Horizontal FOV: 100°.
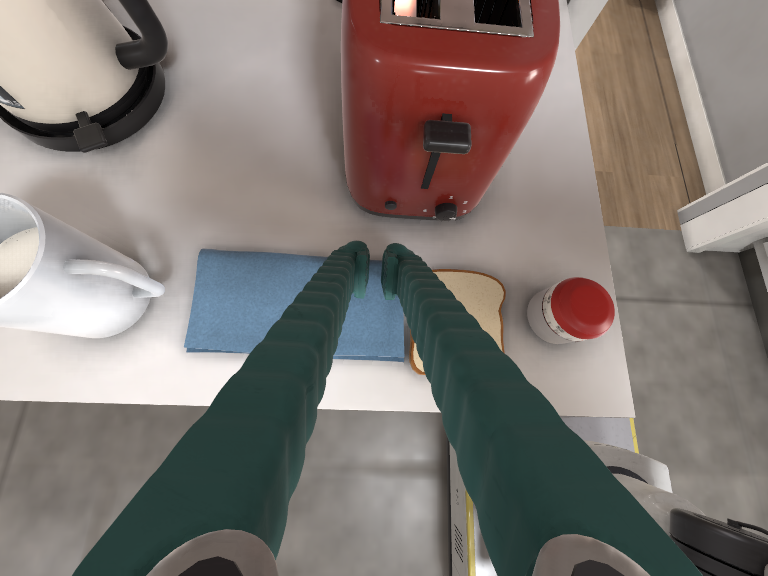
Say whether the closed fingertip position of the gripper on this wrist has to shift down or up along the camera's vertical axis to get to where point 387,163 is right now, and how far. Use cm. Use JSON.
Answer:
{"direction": "up", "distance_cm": 9.2}

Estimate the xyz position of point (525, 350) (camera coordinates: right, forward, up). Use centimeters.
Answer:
(15.5, 35.3, -6.8)

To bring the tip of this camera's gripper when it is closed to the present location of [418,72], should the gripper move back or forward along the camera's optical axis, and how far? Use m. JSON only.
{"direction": "back", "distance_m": 0.092}

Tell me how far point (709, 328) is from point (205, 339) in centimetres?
187.1

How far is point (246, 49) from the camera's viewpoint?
437 millimetres

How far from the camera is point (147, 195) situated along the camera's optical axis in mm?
371

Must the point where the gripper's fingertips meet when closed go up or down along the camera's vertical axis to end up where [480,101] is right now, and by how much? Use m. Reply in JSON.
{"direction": "up", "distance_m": 0.112}

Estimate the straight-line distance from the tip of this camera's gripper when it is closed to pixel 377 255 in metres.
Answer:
0.071

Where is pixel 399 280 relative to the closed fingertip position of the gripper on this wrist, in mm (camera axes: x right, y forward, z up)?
(21, -40, -12)

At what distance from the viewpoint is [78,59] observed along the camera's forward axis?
0.318 metres

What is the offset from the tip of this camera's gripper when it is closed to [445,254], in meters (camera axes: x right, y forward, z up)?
(0.080, 0.075, 0.021)

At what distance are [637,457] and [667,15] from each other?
2401 millimetres

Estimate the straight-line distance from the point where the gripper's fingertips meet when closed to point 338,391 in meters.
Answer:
0.132

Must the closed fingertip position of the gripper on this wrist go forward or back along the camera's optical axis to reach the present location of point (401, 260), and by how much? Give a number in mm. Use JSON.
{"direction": "back", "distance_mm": 27}

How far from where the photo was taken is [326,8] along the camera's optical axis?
1.533 ft

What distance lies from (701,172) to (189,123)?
216.3 cm

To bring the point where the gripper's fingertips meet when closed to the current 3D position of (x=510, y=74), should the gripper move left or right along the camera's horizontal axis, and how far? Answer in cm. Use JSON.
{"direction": "right", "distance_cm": 9.1}

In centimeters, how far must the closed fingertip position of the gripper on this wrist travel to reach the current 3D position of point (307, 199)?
14.5

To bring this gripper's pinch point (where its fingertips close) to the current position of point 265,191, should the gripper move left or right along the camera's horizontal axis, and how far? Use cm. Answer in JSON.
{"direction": "left", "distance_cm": 13.2}

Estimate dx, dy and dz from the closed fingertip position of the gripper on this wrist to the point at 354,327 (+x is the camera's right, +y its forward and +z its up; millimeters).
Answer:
(-23, 36, -59)
